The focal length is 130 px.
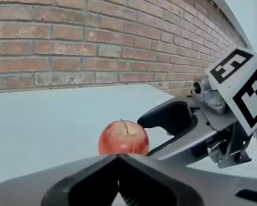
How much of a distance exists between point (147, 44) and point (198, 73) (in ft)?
2.273

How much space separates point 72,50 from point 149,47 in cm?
40.2

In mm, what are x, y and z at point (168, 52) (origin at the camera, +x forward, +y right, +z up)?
(777, 254, 308)

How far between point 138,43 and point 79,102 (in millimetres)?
410

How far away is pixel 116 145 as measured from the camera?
0.182 meters

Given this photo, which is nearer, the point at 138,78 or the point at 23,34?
the point at 23,34

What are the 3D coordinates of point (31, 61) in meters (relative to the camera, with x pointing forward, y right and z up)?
(0.389, -0.342, 0.144)

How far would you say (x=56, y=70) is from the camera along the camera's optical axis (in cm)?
45.4

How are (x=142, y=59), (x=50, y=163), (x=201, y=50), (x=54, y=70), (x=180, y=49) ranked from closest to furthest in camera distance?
(x=50, y=163) < (x=54, y=70) < (x=142, y=59) < (x=180, y=49) < (x=201, y=50)

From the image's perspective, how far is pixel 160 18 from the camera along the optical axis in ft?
2.082

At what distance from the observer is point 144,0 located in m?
0.540

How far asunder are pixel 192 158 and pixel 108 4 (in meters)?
0.584

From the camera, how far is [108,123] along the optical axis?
349mm

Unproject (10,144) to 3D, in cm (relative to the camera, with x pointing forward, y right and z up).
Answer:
(20.0, -22.4, -8.5)

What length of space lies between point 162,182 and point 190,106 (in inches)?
5.98

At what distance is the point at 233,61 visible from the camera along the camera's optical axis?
13.8 centimetres

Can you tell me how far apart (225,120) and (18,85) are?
1.876 ft

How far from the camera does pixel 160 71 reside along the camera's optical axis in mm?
797

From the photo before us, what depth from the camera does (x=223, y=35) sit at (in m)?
1.207

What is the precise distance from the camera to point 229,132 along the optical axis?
13.5 centimetres

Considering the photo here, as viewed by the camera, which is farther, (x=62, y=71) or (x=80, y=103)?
(x=62, y=71)

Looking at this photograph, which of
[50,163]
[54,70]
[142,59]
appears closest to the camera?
[50,163]
